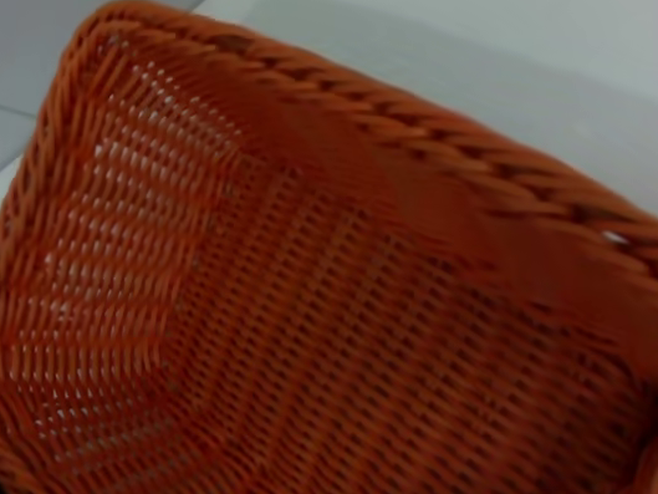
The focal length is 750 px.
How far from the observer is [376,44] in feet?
1.086

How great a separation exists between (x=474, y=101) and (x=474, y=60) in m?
0.017

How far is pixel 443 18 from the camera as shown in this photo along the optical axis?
0.314m

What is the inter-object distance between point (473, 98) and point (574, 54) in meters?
0.040

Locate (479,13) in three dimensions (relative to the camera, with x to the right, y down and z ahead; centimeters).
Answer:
(6.0, -9.4, 30.5)

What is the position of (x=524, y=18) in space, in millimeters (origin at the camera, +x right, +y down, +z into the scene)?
(75, -88, 293)

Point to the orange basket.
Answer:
(309, 334)

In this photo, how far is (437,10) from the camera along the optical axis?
0.316m

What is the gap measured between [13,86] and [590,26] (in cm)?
28.3

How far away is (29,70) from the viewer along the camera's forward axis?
0.389m

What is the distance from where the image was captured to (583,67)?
0.276m

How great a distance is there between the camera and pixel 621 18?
0.271 m

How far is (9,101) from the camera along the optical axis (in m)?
0.402

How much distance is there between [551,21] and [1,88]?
0.274m

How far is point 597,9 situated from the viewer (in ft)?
0.909
